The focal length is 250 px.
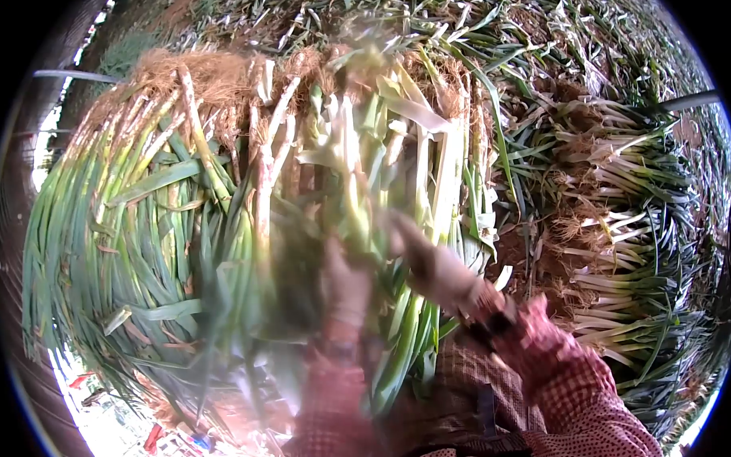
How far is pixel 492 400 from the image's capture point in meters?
0.31

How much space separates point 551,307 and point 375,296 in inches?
28.05

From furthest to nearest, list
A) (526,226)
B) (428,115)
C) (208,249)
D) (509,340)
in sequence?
(526,226), (428,115), (208,249), (509,340)

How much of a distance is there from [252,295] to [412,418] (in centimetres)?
38.3

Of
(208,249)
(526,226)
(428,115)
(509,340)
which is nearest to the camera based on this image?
(509,340)

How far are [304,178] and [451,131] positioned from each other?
329 millimetres

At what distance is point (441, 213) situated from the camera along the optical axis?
1.535 ft

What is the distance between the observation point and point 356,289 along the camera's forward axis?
348mm

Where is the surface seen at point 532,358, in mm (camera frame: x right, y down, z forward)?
(207, 156, 221)

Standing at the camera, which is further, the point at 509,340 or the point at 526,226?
the point at 526,226

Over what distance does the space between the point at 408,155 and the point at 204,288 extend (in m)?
0.52

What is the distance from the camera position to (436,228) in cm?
45.7

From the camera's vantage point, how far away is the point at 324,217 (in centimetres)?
48.4

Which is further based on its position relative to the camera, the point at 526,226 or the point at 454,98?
the point at 526,226

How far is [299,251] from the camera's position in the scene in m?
0.48

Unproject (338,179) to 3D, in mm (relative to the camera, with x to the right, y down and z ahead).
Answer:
(-52, -96, 472)

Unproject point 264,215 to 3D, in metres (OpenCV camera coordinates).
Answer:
(-0.180, -0.025, 0.417)

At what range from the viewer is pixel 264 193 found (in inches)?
16.34

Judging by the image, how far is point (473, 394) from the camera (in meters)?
0.36

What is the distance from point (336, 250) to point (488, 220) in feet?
1.29

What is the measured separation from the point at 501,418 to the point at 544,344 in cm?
18.3

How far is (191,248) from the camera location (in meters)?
0.47
